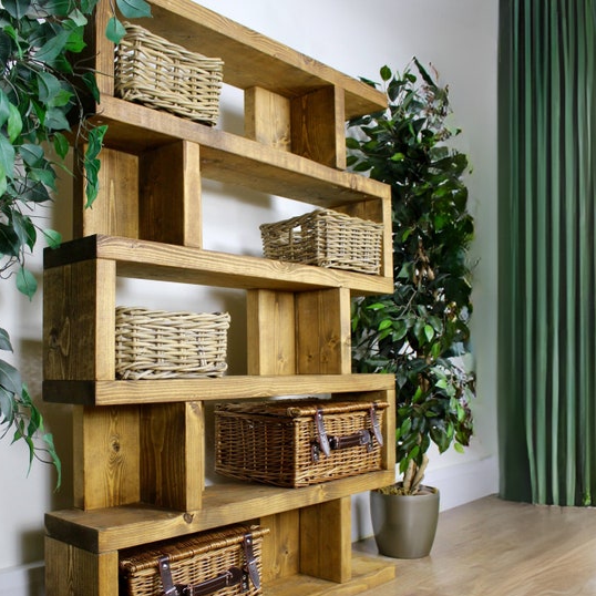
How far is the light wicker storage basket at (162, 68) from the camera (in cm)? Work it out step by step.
Opposite edges: (115, 57), (221, 91)
Real size ~ 24.4 cm
Size in the image = sqrt((221 - 115)**2 + (91 - 57)**2) = 111 px
Focal length ~ 690 px
Distance from the camera = focal length * real size / size in the image = 690 * 24.4 / 111 = 151.7 cm
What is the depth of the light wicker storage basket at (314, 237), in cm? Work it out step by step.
Opposite edges: (259, 229), (382, 246)
Real size ~ 34.7 cm
Size in the image = sqrt((382 - 259)**2 + (246 - 229)**2) = 124 px
Distance from the camera = focal length * real size / size in the image = 690 * 34.7 / 124 = 193.1 cm
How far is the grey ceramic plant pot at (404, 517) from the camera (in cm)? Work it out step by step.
Opposite edges: (421, 485), (420, 558)
Real size ~ 23.0 cm
Size in the image = sqrt((421 - 420)**2 + (558 - 485)**2) = 73 px
Distance from the camera = focal length * real size / size in the image = 690 * 23.0 / 73 = 217.4 cm
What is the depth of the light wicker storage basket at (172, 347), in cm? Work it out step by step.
Opposite edges: (114, 343), (227, 347)
Real size ~ 24.0 cm
Size in the image = sqrt((227 - 114)**2 + (347 - 343)**2) = 113 px
Distance from the camera = focal length * real size / size in the image = 690 * 24.0 / 113 = 146.5 cm
